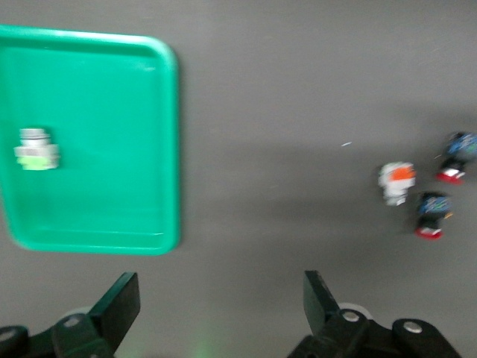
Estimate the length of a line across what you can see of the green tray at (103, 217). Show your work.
Real size ≈ 33.3 cm
Opposite edges: (90, 33), (90, 252)
Size in the image = 252 - 33 = 219 px
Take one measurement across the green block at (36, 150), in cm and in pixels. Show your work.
Real size ≈ 6.1 cm
Opposite edges: (36, 128), (36, 170)
Size in the image = 170 - 128 = 42 px
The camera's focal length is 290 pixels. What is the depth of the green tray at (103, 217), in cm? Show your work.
Distance = focal length · real size / size in the image = 290 · 33.3 / 219 = 44.1 cm
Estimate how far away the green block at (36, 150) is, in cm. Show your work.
Distance = focal length · real size / size in the image = 290 · 6.1 / 42 = 42.1 cm
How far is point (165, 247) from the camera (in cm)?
47.7
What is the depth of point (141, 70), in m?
0.41
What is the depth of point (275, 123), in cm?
44.0
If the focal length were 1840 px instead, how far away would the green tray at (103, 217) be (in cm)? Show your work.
Distance = focal length · real size / size in the image = 1840 · 33.3 / 219 = 279.8 cm
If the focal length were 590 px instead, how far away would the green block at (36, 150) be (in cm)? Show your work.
Distance = focal length · real size / size in the image = 590 · 6.1 / 42 = 85.7 cm
